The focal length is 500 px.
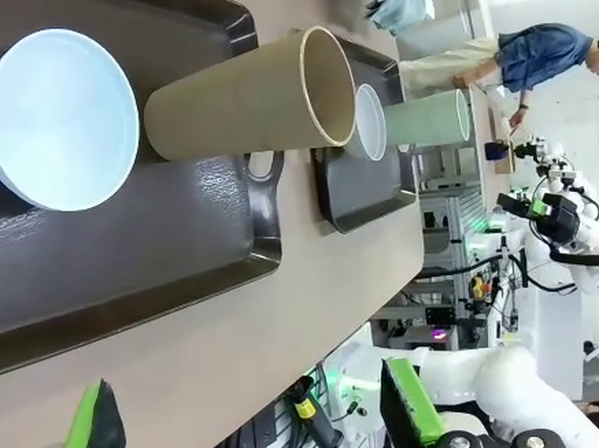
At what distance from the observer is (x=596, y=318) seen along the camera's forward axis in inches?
171.69

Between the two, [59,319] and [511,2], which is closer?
[59,319]

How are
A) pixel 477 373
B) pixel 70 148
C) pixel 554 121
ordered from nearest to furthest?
pixel 70 148, pixel 477 373, pixel 554 121

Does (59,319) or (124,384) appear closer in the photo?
(59,319)

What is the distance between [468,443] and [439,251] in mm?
2343

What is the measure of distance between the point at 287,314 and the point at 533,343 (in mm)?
2096

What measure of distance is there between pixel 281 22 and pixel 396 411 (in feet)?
1.94

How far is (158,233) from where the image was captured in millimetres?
410

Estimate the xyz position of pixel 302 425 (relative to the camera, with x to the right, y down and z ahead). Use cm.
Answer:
(0.6, 36.6, 85.4)

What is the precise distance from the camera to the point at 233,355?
49.3 centimetres

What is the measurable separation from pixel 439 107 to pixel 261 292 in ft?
1.44

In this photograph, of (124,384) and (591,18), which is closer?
(124,384)

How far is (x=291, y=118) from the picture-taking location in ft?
1.06

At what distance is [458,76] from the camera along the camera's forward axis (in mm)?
2450

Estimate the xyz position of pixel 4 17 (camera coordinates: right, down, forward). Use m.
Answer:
(-0.206, -0.143, 0.284)

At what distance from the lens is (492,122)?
2579mm

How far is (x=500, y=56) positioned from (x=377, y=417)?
2.06 meters

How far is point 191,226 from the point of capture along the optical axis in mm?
448

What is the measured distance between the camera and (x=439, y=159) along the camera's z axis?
14.495 ft

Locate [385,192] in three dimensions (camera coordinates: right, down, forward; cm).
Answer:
(15.7, -5.7, 89.2)

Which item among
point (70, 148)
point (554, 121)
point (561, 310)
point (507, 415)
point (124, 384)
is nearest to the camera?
point (70, 148)

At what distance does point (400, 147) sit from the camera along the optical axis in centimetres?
96.8

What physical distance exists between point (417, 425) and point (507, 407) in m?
0.80
